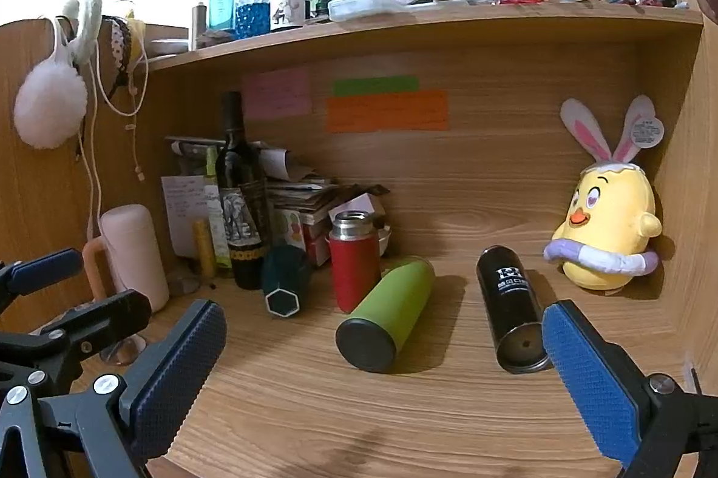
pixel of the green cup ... column 388, row 313
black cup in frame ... yes
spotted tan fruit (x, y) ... not in frame
